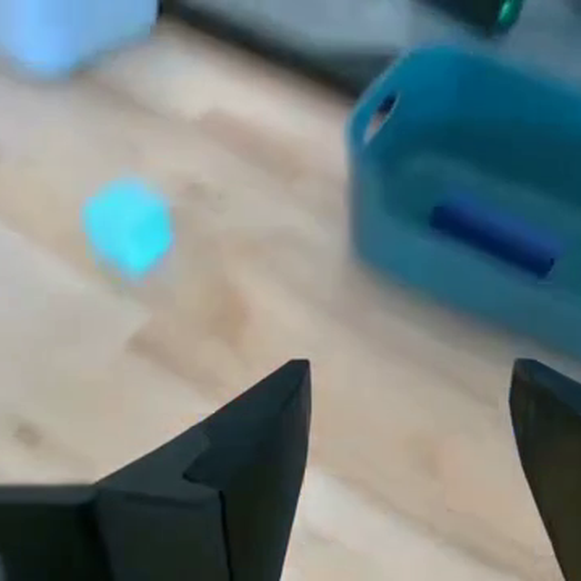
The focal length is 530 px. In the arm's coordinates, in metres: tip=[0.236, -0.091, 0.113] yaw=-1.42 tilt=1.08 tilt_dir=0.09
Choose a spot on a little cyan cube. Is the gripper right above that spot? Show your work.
Little cyan cube: at (128, 226)
Going straight down, the gripper lands at: (351, 555)
Gap right in the picture ~ -0.114 m
Gap up in the picture ~ 0.131 m
Picture right, in the arm's axes = (cos(yaw), sin(yaw)) = (cos(-1.42), sin(-1.42)) = (0.150, -0.989)
Picture up, in the arm's axes = (-sin(yaw), cos(yaw)) = (0.989, 0.150)
Move = gap right * picture right + gap up * picture up = -0.114 * (0.150, -0.989) + 0.131 * (0.989, 0.150) = (0.112, 0.132) m
Goal = tip + move = (0.236, -0.091) + (0.112, 0.132) = (0.348, 0.041) m
Length of the move = sqrt(0.112**2 + 0.132**2) = 0.173 m
Lined up (within 0.02 m)? 0.173 >= 0.02, so no
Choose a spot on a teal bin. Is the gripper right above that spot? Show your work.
Teal bin: at (473, 128)
Going straight down, the gripper lands at: (351, 555)
Gap right in the picture ~ 0.068 m
Gap up in the picture ~ 0.241 m
Picture right, in the arm's axes = (cos(yaw), sin(yaw)) = (cos(-1.42), sin(-1.42)) = (0.150, -0.989)
Picture up, in the arm's axes = (-sin(yaw), cos(yaw)) = (0.989, 0.150)
Move = gap right * picture right + gap up * picture up = 0.068 * (0.150, -0.989) + 0.241 * (0.989, 0.150) = (0.249, -0.031) m
Goal = tip + move = (0.236, -0.091) + (0.249, -0.031) = (0.485, -0.122) m
Length of the move = sqrt(0.249**2 + (-0.031)**2) = 0.251 m
Lined up (within 0.02 m)? 0.251 >= 0.02, so no
